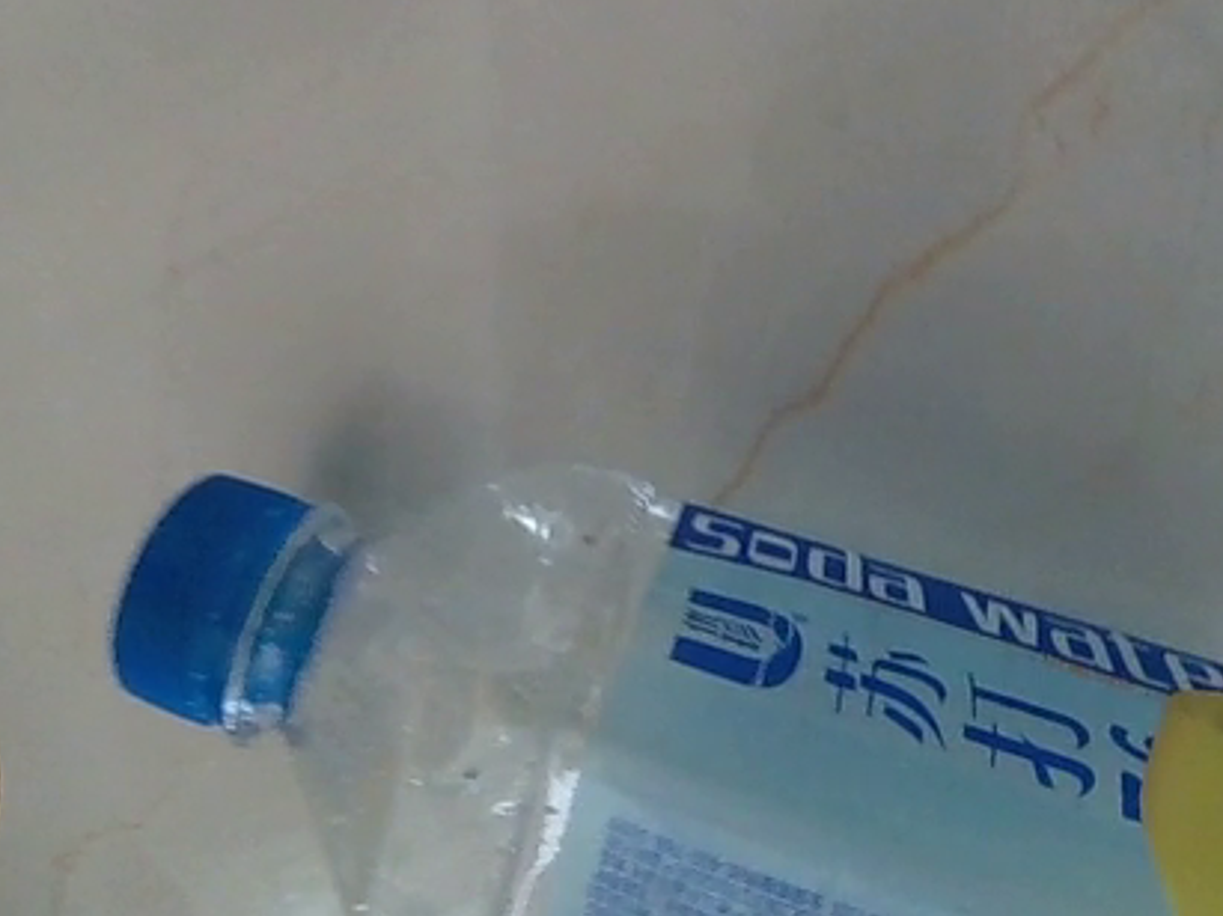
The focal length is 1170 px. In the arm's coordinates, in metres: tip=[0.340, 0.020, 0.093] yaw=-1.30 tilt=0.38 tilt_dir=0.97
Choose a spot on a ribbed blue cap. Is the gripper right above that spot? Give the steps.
Ribbed blue cap: pixel (197, 572)
Going straight down, the gripper lands at: (667, 538)
Gap right in the image ≈ -0.058 m
Gap up in the image ≈ -0.007 m
Image right, in the arm's axes = (cos(yaw), sin(yaw)) = (cos(-1.30), sin(-1.30)) = (0.267, -0.964)
Image up, in the arm's axes = (-sin(yaw), cos(yaw)) = (0.964, 0.267)
Move = gap right * image right + gap up * image up = -0.058 * (0.267, -0.964) + (-0.007) * (0.964, 0.267) = (-0.022, 0.054) m
Goal = tip + move = (0.340, 0.020) + (-0.022, 0.054) = (0.318, 0.074) m
Distance to move = sqrt((-0.022)^2 + 0.054^2) = 0.058 m
Lined up (within 0.02 m)? 0.058 >= 0.02, so no
